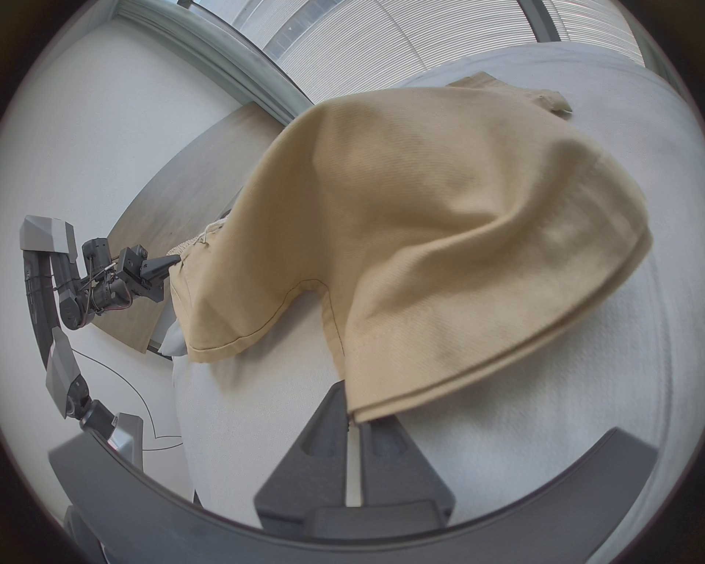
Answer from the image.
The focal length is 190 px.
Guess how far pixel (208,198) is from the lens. Maybe 74.6 cm.
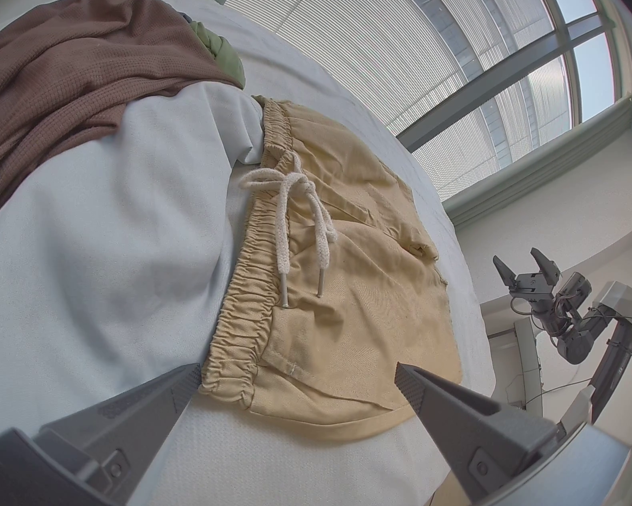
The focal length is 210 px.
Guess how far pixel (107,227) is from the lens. Maybe 5.4 cm.
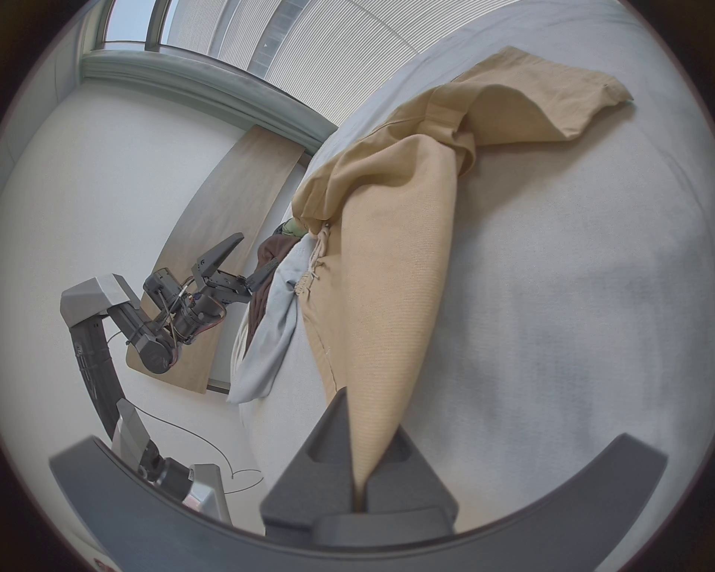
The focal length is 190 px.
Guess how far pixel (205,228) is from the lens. Maybe 74.8 cm.
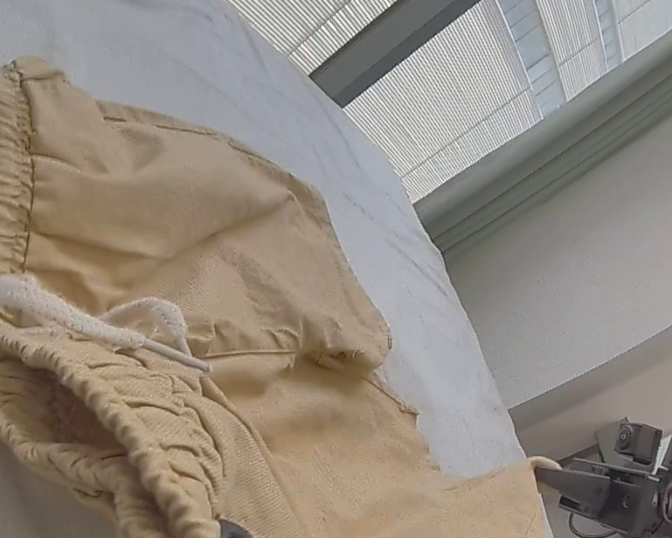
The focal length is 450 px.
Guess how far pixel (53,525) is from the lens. Maybe 12.8 cm.
